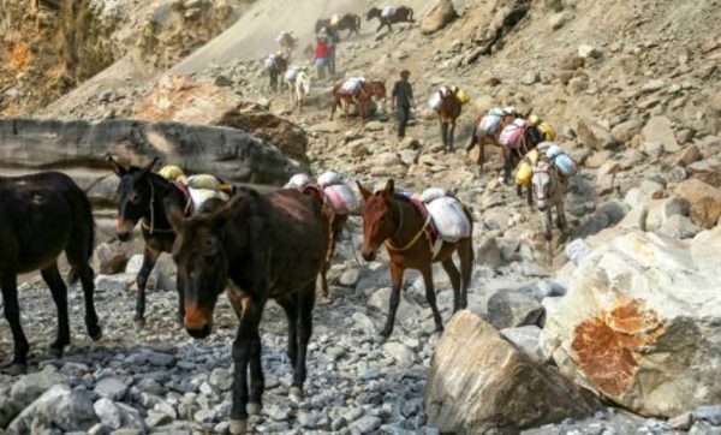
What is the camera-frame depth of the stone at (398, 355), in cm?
831.2
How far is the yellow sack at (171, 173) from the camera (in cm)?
1078.9
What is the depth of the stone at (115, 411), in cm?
577.0
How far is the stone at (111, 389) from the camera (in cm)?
631.2
